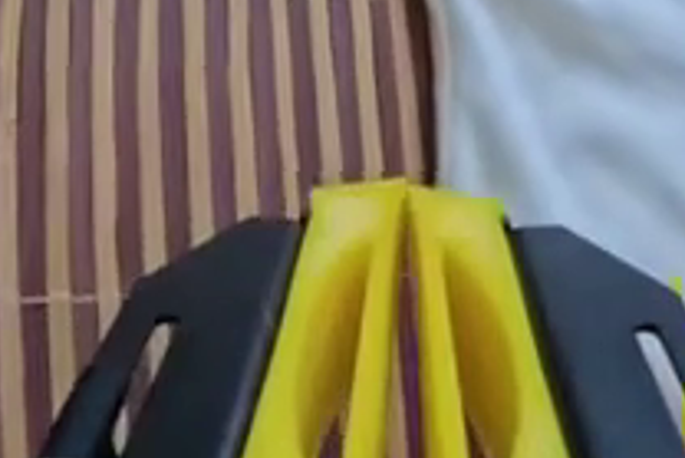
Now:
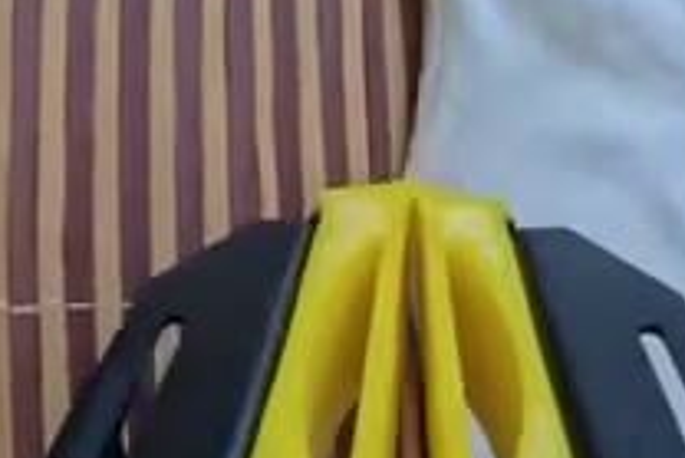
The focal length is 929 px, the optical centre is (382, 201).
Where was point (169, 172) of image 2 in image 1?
[206, 182]
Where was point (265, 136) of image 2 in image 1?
[289, 148]
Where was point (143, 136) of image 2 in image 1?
[183, 153]
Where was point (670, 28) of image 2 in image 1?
[671, 33]
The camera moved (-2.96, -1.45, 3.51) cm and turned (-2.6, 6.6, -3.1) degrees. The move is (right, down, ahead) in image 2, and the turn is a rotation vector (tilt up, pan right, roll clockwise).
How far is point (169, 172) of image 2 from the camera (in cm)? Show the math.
Match in image 1: (206, 182)
Lens distortion: small
Without the rotation = (206, 182) rotated by (2.6, -6.6, 3.1) degrees = (94, 126)
Shift in x = 94 - 169 = -75 px
Pixels from centre = 94 - 382 = -288 px
Depth = (focal length * move right - pixels from centre * move ahead) / shift = (929 * (-2.96) - (-288) * 3.51) / (-75) = (-2749.84 - (-1010.88)) / (-75) = -1738.96 / (-75) = 23.2 cm
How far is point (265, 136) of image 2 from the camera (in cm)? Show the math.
Match in image 1: (289, 148)
Lens distortion: small
Without the rotation = (289, 148) rotated by (2.6, -6.6, 3.1) degrees = (183, 96)
Shift in x = 183 - 265 = -82 px
Pixels from centre = 183 - 382 = -199 px
Depth = (focal length * move right - pixels from centre * move ahead) / shift = (929 * (-2.96) - (-199) * 3.51) / (-82) = (-2749.84 - (-698.49)) / (-82) = -2051.35 / (-82) = 25.0 cm
